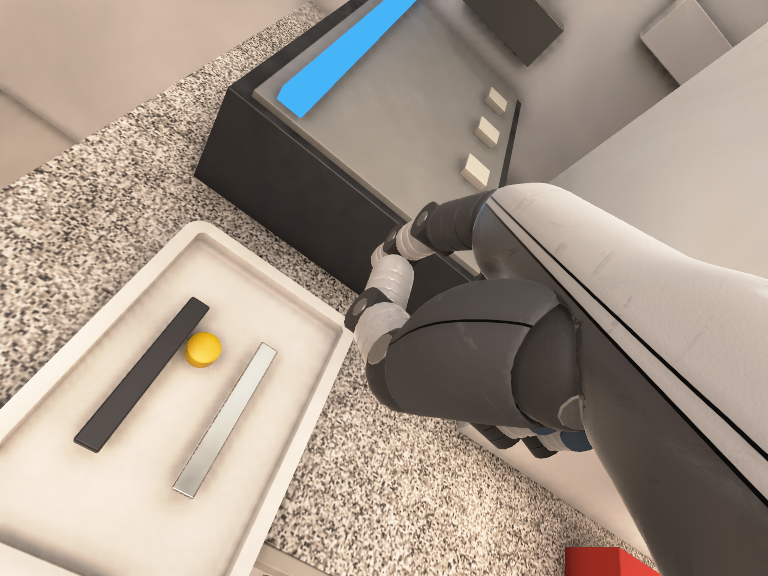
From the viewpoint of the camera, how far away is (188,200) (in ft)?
1.612

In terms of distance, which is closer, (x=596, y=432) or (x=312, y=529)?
(x=596, y=432)

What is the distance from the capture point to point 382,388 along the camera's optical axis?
0.149m

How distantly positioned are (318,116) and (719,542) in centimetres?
46.4

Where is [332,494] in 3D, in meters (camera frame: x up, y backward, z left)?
(-0.212, -0.436, 0.053)

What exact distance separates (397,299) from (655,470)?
140mm

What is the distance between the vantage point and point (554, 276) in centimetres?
10.7

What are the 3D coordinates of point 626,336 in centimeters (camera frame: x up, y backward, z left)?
(-0.9, -8.3, -4.7)

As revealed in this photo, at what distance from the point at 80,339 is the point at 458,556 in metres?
0.450

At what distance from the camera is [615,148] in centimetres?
67.2

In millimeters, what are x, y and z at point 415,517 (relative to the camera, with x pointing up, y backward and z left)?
(-259, -478, -36)

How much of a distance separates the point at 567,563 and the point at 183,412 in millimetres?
532

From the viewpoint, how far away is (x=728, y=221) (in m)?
0.416

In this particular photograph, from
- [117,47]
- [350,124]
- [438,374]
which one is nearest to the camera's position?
[438,374]

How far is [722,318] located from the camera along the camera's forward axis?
0.240 feet

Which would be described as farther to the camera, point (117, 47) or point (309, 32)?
point (117, 47)

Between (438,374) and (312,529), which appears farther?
(312,529)

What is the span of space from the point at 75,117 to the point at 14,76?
7.12 inches

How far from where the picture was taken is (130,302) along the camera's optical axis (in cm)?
38.6

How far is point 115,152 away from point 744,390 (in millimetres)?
557

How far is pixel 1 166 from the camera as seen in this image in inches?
46.37

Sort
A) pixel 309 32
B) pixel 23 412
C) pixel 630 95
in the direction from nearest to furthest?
pixel 23 412 < pixel 309 32 < pixel 630 95

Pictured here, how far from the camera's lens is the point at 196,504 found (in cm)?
36.3
